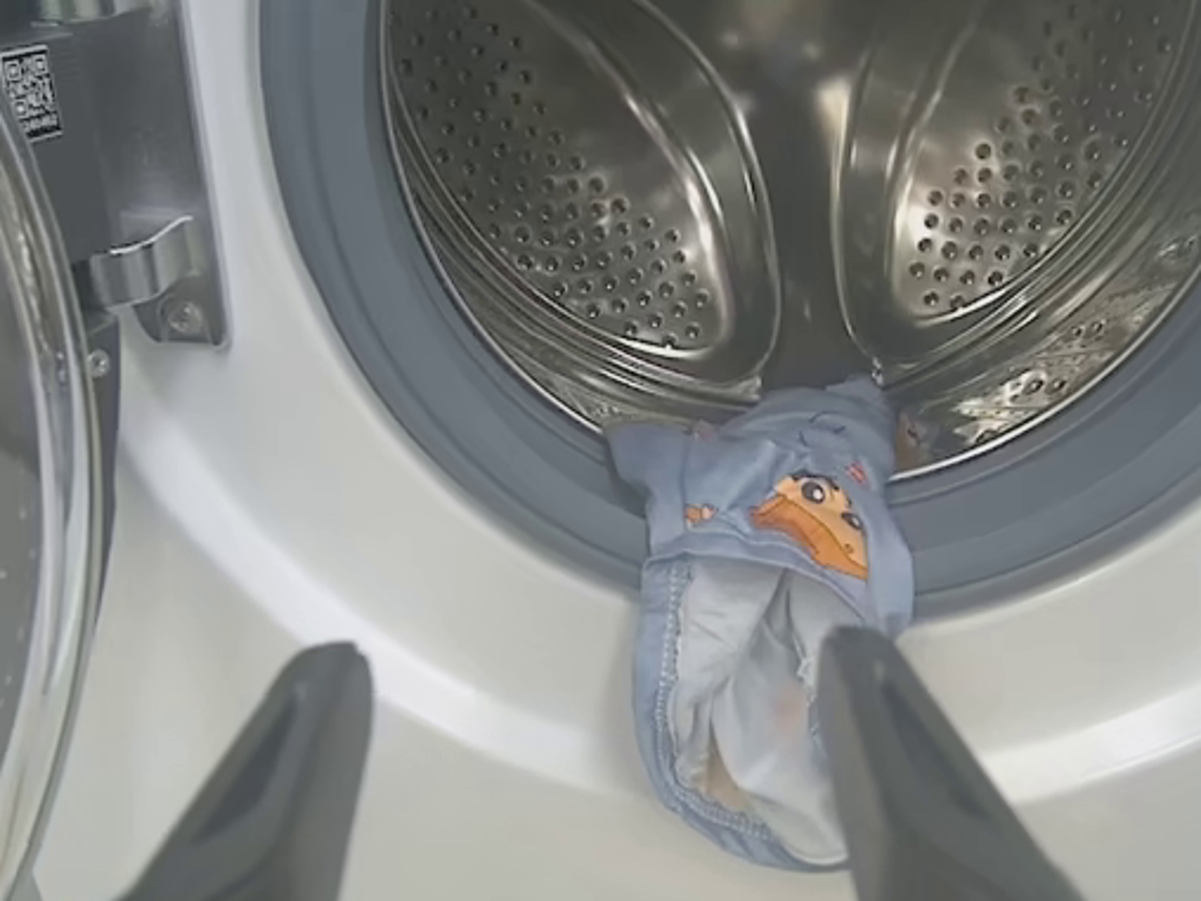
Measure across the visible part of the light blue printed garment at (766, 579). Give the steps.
True span ≈ 16.9 cm
Opposite edges: (751, 410), (794, 867)
Span in pixels = √((794 - 751)² + (867 - 410)²) = 459 px
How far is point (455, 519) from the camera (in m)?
0.41
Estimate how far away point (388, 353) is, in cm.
37.5
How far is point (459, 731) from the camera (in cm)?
43.4
